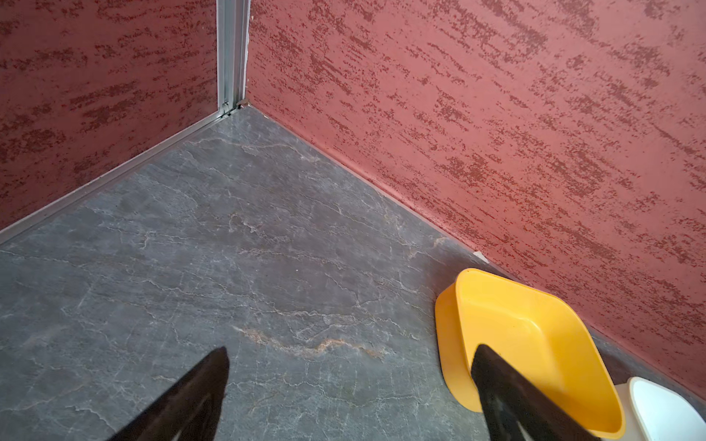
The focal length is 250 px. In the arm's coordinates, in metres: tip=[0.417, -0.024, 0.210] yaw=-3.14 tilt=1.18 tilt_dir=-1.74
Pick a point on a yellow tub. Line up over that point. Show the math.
Yellow tub: at (450, 344)
Spot straight below the gripper: (268, 406)
Error right in the image: about 0.201 m
Error up in the image: about 0.060 m
Image right, in the arm's axes = (cos(yaw), sin(yaw)) = (cos(-3.14), sin(-3.14)) = (-1.000, -0.002)
Image up, in the arm's axes = (-sin(yaw), cos(yaw)) = (0.002, -1.000)
Move = error right * image right + error up * image up = 0.201 * (-1.000, -0.002) + 0.060 * (0.002, -1.000) = (-0.201, -0.060) m
Goal = tip + move = (0.417, -0.024) + (-0.201, -0.060) = (0.216, -0.084) m
Distance to move = sqrt((-0.201)^2 + (-0.060)^2) = 0.210 m
Already lined up (within 0.02 m)? 0.210 >= 0.02, so no
